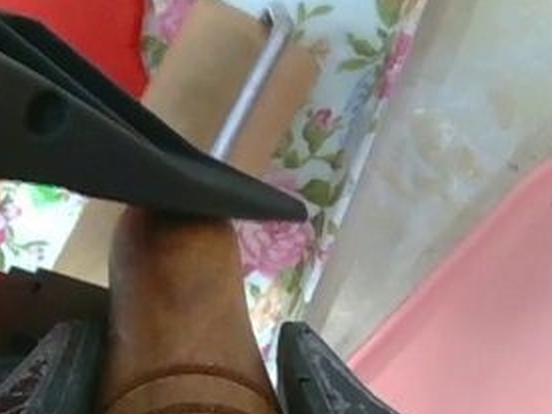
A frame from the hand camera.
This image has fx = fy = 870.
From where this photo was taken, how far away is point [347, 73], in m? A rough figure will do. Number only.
0.26
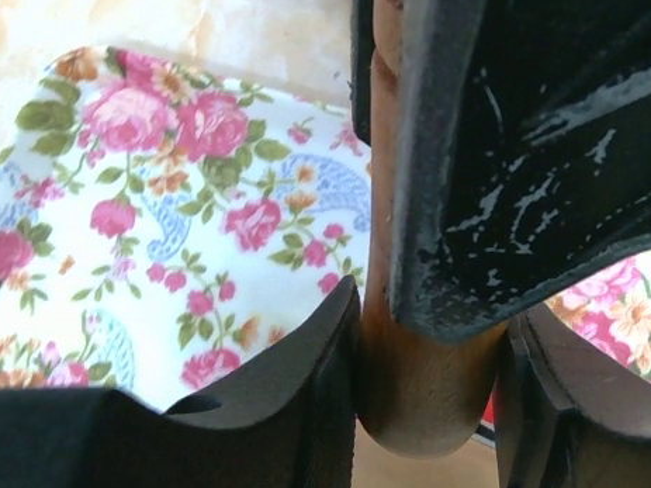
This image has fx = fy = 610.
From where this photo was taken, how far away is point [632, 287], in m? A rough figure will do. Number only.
0.20
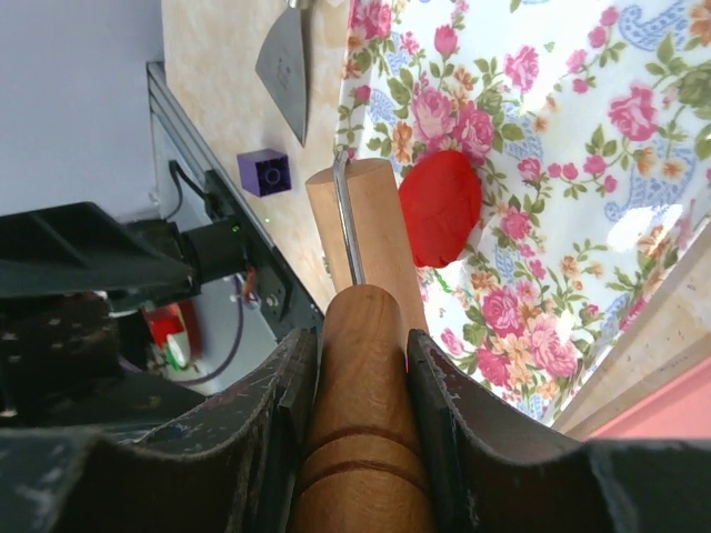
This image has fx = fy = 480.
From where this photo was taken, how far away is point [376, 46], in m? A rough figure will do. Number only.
0.28
